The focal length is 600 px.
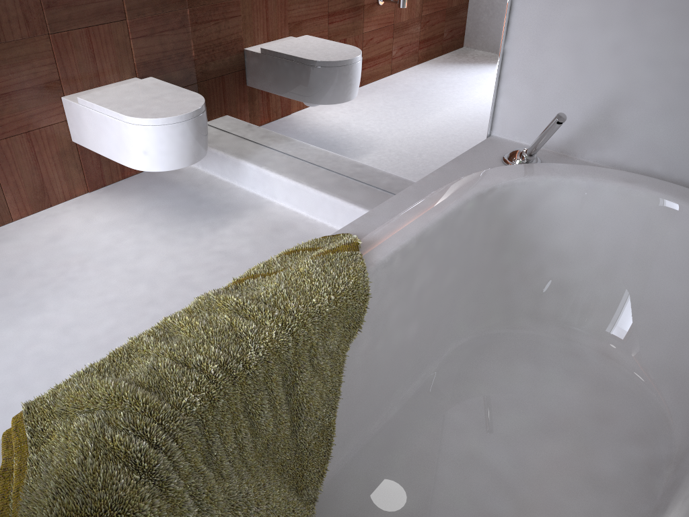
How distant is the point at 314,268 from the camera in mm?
1153

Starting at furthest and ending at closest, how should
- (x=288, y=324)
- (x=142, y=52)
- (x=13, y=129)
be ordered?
(x=142, y=52) > (x=13, y=129) > (x=288, y=324)

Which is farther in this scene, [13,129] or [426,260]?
[13,129]

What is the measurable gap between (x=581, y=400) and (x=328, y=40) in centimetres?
145

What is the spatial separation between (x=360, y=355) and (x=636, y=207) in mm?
842

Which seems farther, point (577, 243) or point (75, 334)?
point (75, 334)

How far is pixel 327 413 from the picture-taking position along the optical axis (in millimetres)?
1155

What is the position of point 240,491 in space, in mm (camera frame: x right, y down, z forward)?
(-163, 366, 938)

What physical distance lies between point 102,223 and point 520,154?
1.55 meters

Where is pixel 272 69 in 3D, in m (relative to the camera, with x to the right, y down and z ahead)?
(-0.29, -0.75, 2.36)

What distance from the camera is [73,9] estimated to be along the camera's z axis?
7.09ft

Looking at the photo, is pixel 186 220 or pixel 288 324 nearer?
pixel 288 324

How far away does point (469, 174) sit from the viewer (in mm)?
1656

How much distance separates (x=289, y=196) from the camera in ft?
7.79

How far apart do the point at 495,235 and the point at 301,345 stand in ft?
2.53

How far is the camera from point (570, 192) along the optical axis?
1591 mm

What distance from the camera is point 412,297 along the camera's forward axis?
139 centimetres

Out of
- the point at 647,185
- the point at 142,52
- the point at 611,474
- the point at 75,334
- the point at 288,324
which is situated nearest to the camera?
the point at 288,324

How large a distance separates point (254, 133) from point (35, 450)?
194 cm

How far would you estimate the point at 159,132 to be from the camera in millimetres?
2033

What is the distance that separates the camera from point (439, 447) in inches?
53.0

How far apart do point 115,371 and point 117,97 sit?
4.93 ft

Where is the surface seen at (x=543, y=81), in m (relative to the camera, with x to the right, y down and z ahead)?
(0.57, -0.51, 1.72)
